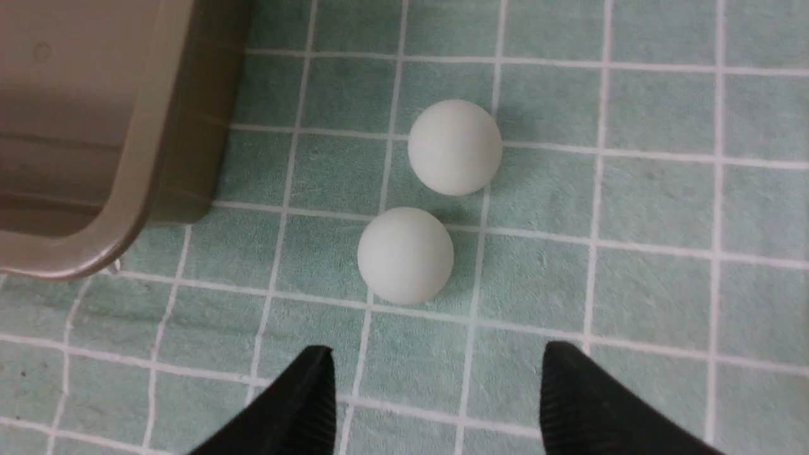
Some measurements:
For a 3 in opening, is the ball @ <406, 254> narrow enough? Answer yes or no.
Yes.
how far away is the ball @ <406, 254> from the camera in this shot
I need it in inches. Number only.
9.0
